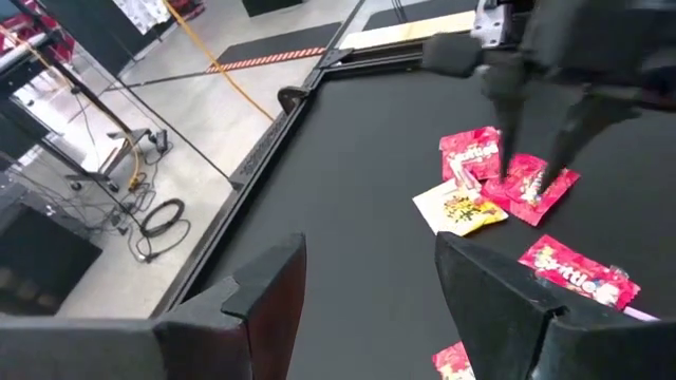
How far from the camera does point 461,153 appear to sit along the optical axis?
0.432 m

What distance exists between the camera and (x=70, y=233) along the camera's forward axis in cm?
201.3

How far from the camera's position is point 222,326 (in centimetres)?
5.4

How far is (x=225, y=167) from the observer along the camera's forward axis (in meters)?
2.239

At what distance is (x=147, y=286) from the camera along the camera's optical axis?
1788 mm

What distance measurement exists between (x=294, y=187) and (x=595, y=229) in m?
0.378

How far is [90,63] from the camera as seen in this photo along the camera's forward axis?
4.047m

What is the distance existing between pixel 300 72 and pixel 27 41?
171.2cm

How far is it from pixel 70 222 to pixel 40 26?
123.3cm

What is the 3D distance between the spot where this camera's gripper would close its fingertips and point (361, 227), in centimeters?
32.3

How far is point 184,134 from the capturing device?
2796 millimetres

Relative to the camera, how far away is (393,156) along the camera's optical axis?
19.26 inches

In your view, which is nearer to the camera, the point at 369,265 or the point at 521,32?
the point at 369,265

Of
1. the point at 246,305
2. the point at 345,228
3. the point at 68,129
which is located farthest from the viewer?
the point at 68,129

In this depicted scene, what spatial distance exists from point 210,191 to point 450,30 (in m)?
1.827

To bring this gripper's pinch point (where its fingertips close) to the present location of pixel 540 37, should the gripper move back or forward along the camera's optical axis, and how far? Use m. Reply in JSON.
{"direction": "forward", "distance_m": 0.108}

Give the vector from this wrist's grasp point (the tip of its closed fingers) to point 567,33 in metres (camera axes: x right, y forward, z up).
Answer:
(0.114, 0.075, 0.106)

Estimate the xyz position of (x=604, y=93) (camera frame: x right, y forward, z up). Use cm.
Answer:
(17.2, 22.0, 6.5)

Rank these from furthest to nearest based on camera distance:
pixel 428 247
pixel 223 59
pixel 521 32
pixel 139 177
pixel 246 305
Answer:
pixel 223 59 > pixel 139 177 > pixel 521 32 > pixel 428 247 > pixel 246 305

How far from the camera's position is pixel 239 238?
503 millimetres

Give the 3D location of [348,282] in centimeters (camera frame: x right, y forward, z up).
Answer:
(0.8, 38.8, -10.1)

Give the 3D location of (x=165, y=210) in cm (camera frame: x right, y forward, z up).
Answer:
(-112.0, 217.5, -11.0)

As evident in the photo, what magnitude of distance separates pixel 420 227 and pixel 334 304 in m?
0.132

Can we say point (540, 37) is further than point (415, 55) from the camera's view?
No

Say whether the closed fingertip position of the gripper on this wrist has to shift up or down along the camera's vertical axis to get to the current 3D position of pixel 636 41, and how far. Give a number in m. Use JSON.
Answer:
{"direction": "up", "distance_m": 0.096}

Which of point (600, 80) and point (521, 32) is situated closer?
point (600, 80)

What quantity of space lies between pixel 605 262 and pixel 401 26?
0.599 metres
